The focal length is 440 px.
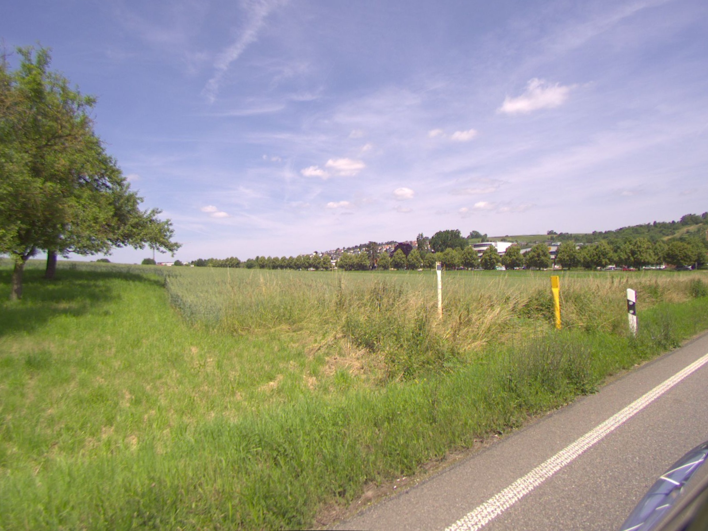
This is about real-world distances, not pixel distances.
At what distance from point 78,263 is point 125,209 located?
7658mm

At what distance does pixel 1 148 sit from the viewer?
8.62m

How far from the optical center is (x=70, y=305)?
1281cm

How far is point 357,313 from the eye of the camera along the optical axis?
819 cm

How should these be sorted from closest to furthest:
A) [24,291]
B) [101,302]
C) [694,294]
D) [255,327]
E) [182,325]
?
1. [255,327]
2. [182,325]
3. [101,302]
4. [24,291]
5. [694,294]

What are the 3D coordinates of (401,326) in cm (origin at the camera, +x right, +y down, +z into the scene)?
(82, 104, 788)

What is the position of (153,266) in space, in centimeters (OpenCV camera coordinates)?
(-1299, 8, 2759)

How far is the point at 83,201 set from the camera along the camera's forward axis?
12.4 metres

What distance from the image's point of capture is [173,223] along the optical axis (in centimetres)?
2276

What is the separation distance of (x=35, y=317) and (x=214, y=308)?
14.5ft

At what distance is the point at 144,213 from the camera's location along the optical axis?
21575mm

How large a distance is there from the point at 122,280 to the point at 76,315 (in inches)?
426

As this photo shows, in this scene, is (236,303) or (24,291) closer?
(236,303)

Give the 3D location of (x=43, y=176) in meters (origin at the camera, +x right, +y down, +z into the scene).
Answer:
(-9.78, -2.70, 13.10)

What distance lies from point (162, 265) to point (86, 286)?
1202 cm

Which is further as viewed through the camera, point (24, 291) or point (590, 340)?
point (24, 291)

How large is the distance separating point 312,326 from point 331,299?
139cm

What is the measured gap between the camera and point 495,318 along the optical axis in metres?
7.56

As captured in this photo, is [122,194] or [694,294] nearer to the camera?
[694,294]

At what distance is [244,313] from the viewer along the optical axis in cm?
907

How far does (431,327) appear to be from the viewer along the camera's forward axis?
7.80 meters

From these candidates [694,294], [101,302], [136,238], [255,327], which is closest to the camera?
[255,327]

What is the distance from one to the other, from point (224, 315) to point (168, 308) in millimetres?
6247
